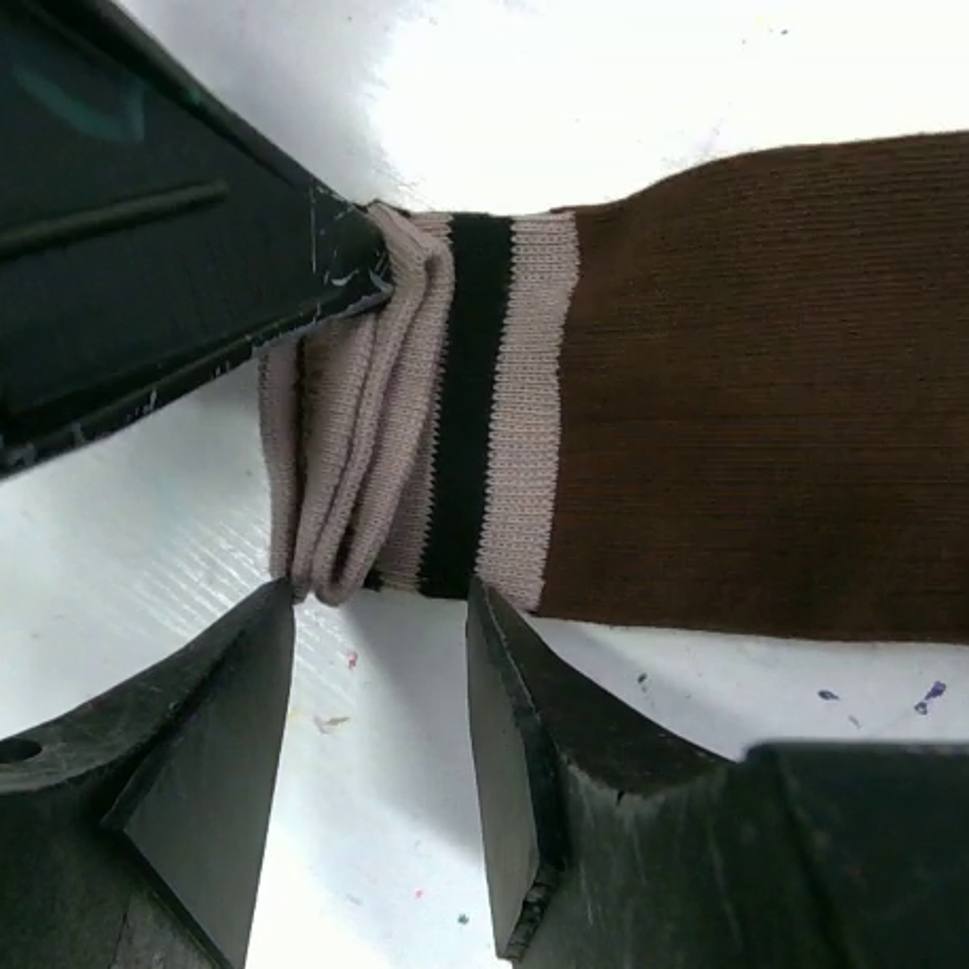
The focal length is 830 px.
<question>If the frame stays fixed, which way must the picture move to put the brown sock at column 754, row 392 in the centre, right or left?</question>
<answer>left</answer>
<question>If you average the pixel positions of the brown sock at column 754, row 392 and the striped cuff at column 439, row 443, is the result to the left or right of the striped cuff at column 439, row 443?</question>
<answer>right</answer>
